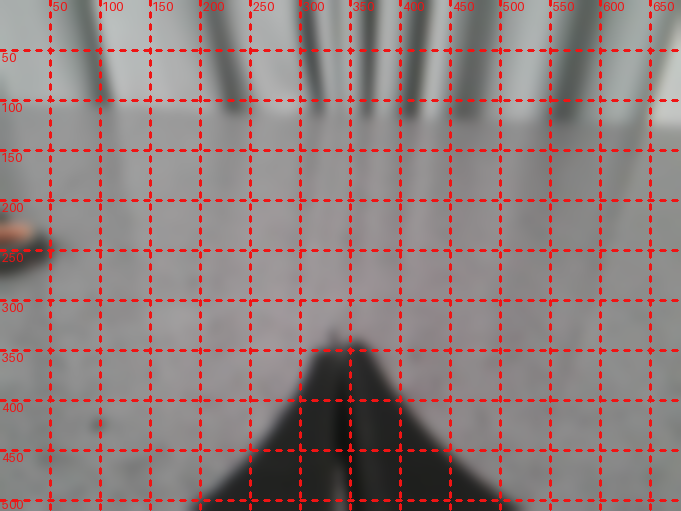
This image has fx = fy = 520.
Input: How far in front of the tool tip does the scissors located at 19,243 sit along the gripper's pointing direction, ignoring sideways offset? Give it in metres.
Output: 0.17 metres
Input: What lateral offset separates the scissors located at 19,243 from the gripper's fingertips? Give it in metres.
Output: left 0.18 metres
